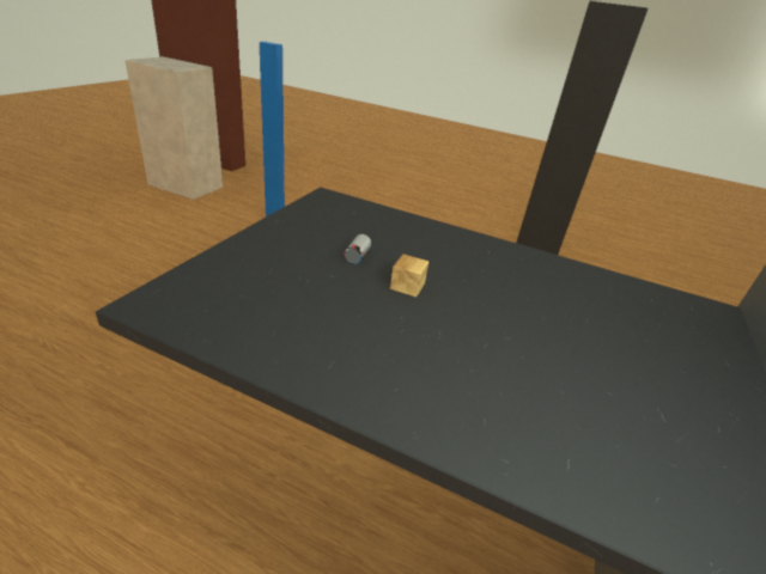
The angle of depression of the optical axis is 33°.
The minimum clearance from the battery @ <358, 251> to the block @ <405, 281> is 0.08 m.
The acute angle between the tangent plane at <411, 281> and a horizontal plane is 90°.
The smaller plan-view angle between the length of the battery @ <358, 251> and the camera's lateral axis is 74°.
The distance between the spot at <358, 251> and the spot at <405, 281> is 0.11 m.
